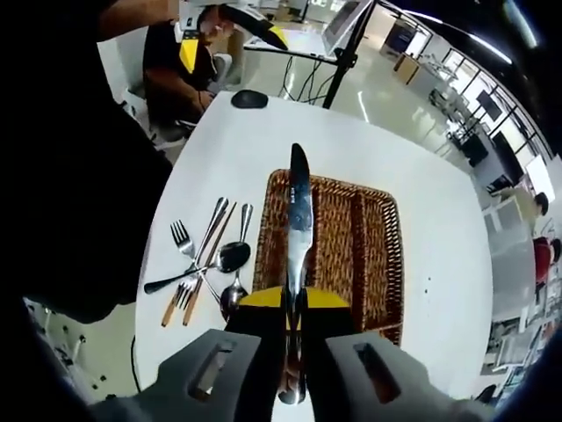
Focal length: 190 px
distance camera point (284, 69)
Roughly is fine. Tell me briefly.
The distance from the camera to point (284, 69) is 2177mm.
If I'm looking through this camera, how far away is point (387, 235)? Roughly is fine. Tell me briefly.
Point (387, 235) sits 338mm from the camera.
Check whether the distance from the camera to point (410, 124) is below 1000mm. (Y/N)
N.
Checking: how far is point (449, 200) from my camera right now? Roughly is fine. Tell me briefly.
Seen from the camera, point (449, 200) lies at a depth of 488mm.
